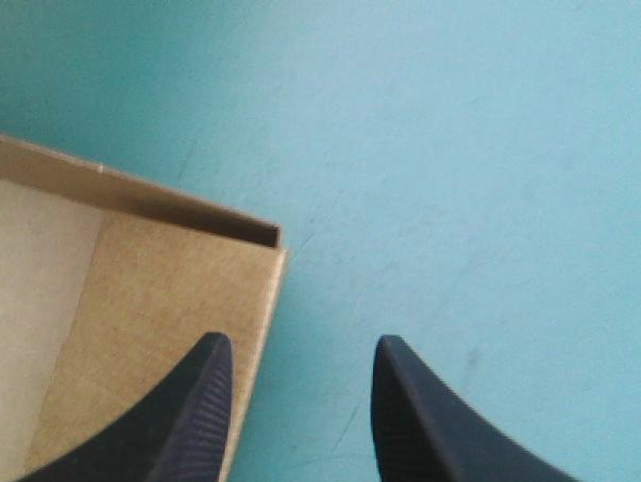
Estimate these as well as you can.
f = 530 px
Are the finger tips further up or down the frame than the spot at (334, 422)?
Up
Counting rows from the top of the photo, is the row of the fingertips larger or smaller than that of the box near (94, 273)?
Larger
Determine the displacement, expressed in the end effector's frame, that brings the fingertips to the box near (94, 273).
Left 11.0cm, down 4.8cm, forward 15.6cm
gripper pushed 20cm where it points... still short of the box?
No
